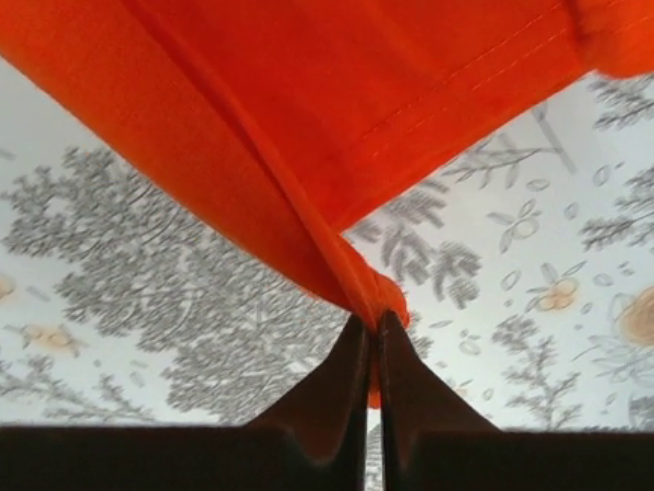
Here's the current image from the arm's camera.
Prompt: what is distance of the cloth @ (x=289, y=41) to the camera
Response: 5.7 inches

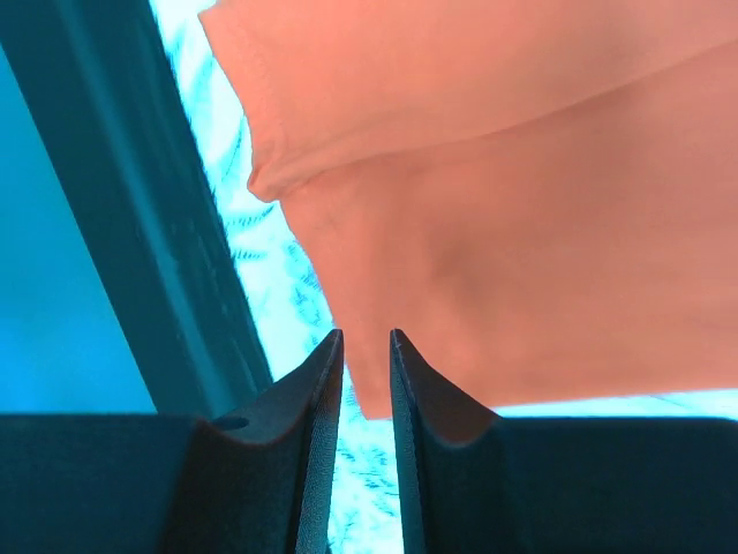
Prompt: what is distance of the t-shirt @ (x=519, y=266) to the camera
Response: 7.2 inches

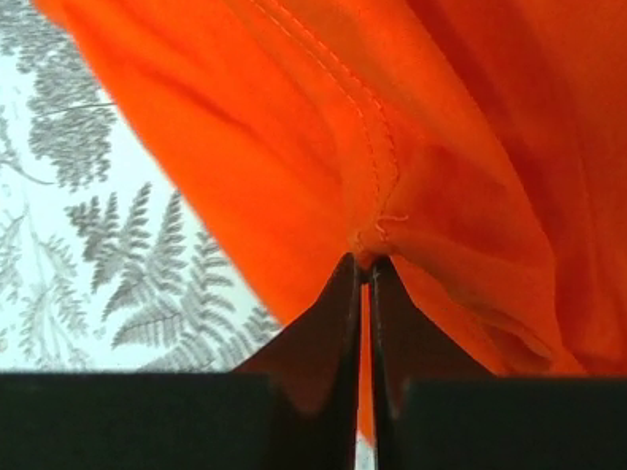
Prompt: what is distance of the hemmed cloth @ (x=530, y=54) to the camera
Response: 6.4 inches

